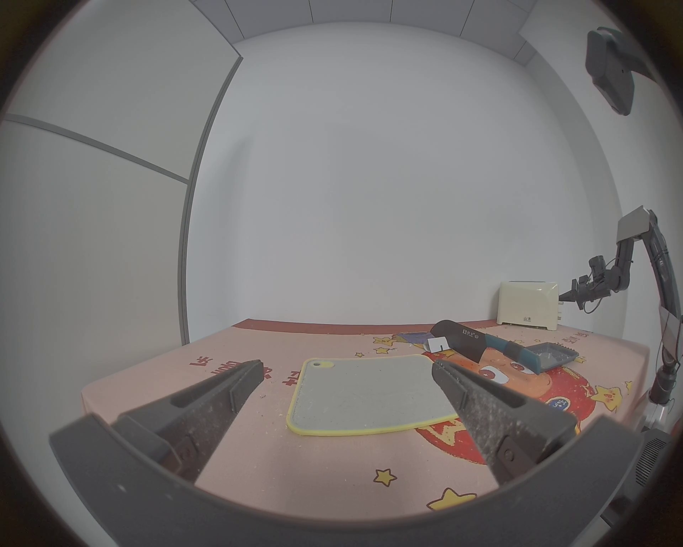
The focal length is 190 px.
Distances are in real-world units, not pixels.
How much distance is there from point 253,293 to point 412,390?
623mm

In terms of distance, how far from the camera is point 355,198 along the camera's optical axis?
0.656m

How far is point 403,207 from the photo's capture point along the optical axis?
0.650 meters

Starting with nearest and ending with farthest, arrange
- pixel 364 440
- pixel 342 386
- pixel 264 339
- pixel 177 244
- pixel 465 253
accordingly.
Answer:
pixel 364 440, pixel 342 386, pixel 177 244, pixel 264 339, pixel 465 253

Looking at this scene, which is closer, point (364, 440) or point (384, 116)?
point (364, 440)

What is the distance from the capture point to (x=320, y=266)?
0.655m

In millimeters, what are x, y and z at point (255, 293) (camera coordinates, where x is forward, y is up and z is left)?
(661, -72, 339)

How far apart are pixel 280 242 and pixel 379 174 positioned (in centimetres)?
45.6

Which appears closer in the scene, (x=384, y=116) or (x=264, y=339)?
(x=264, y=339)

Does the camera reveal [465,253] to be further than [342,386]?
Yes

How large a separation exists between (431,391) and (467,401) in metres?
0.221

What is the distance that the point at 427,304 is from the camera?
25.21 inches

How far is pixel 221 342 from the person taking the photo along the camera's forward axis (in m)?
0.402

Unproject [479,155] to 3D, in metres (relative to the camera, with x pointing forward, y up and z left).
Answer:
(0.644, 0.547, -0.619)

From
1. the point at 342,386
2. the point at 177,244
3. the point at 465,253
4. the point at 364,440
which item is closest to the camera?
the point at 364,440

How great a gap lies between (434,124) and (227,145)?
0.968m

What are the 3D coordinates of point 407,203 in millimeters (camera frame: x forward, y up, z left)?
(650, 268, -236)

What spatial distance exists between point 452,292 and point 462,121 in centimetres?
82.3

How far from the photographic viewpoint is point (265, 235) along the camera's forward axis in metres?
0.664

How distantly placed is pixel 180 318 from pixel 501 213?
117.4 cm

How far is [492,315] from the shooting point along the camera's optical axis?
630 millimetres

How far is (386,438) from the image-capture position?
0.517ft

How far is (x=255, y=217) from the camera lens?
666mm
